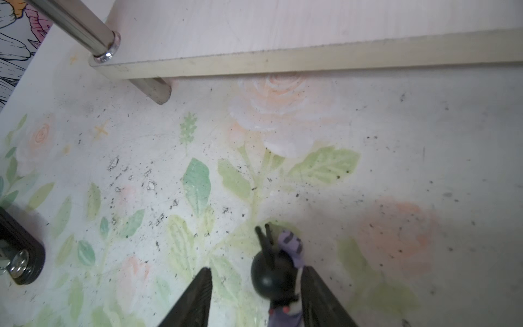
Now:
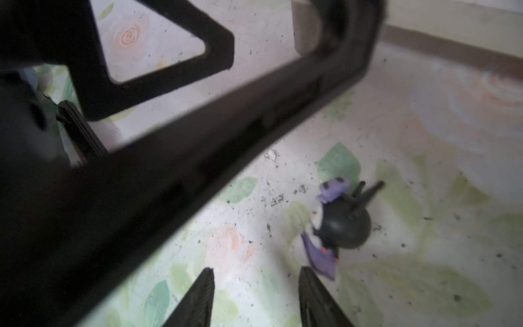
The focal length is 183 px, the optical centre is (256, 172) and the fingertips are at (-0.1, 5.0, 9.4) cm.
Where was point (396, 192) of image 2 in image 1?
[232, 178]
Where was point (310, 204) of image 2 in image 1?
[182, 212]
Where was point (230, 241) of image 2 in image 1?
[132, 268]
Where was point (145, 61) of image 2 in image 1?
[55, 150]
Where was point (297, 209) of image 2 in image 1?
[174, 220]
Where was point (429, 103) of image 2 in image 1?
[241, 108]
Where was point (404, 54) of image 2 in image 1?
[221, 81]
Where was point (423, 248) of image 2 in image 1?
[255, 211]
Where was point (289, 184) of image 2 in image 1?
[166, 203]
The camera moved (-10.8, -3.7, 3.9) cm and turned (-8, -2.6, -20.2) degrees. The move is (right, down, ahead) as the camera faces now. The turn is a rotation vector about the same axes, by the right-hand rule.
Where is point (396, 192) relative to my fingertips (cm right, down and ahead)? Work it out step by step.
Same point in image 1: (232, 178)
Lens distortion: small
Corrected for the turn = (232, 178) rotated by (8, 2.6, 20.2) degrees = (244, 146)
Parallax in x = 244 - 396 = -152 px
Pixels from centre = 244 - 256 = -12 px
Depth = (focal length × move right - pixels from centre × move ahead) / parallax = (183 × (-10.8) - (-12) × 3.9) / (-152) = (-1976.4 - (-46.8)) / (-152) = -1929.6 / (-152) = 12.7 cm
Right of the camera = (x - centre x) × depth / focal length = (396 - 256) × 12.7 / 183 = 9.7 cm
Down from the camera = (y - centre y) × depth / focal length = (192 - 172) × 12.7 / 183 = 1.4 cm
From the fingertips = (right, down, depth) - fingertips = (9.7, 1.4, 12.7) - (-0.1, 5.0, 9.4) = (9.8, -3.6, 3.3) cm
Would closing now pinch that exact spot? no
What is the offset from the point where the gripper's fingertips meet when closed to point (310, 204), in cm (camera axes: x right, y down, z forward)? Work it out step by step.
Same point in image 1: (182, 212)
Lens distortion: small
Corrected for the turn = (182, 212) rotated by (8, 2.6, 20.2) degrees = (188, 160)
Parallax in x = 188 - 310 = -122 px
Pixels from centre = 188 - 256 = -68 px
Depth = (focal length × move right - pixels from centre × move ahead) / parallax = (183 × (-10.8) - (-68) × 3.9) / (-122) = (-1976.4 - (-265.2)) / (-122) = -1711.2 / (-122) = 14.0 cm
Right of the camera ≈ 4.2 cm
Down from the camera ≈ 2.3 cm
From the fingertips = (right, down, depth) - fingertips = (4.2, 2.3, 14.0) - (-0.1, 5.0, 9.4) = (4.3, -2.7, 4.6) cm
Would closing now pinch that exact spot? no
